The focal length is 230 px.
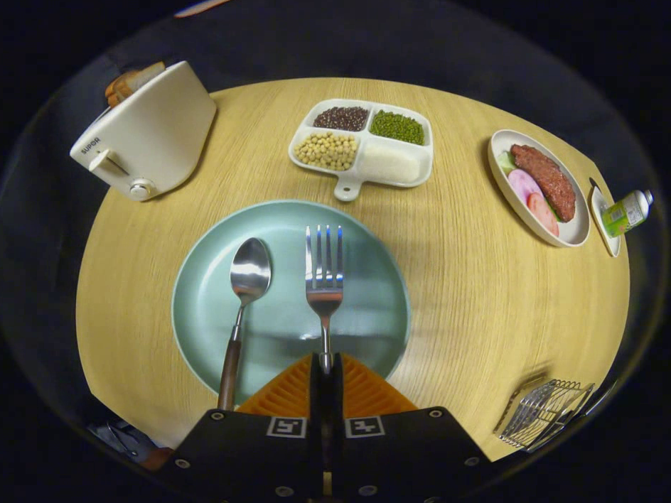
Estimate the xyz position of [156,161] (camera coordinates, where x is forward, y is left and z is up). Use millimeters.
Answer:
(194, 208, 126)

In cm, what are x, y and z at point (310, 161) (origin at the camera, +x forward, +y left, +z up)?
(24.9, 2.8, 11.9)

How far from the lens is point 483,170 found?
24.8 cm

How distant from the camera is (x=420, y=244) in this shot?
0.221 meters

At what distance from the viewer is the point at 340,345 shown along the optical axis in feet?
0.612

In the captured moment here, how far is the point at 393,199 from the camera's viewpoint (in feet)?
0.780

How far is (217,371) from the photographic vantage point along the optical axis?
0.173 m

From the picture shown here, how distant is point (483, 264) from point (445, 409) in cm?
19.4

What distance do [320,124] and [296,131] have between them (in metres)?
0.037

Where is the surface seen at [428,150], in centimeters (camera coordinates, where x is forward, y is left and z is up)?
(23.7, -11.0, 13.9)

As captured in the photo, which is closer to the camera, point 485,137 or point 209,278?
point 209,278

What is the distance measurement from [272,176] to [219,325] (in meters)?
0.198

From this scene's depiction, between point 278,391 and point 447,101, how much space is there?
51.2 centimetres

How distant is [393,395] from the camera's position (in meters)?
0.085

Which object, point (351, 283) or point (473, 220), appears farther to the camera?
point (473, 220)

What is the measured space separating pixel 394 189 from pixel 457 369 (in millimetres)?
226

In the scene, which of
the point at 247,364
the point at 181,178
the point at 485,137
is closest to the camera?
the point at 247,364

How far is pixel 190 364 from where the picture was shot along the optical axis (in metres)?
0.159

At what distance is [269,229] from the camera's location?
21.7 cm

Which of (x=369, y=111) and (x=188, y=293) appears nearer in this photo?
(x=188, y=293)

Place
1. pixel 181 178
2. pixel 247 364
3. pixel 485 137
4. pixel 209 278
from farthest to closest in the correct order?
pixel 485 137 > pixel 181 178 > pixel 209 278 > pixel 247 364

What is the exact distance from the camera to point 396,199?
0.778 ft

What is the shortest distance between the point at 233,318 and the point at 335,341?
9.9 cm
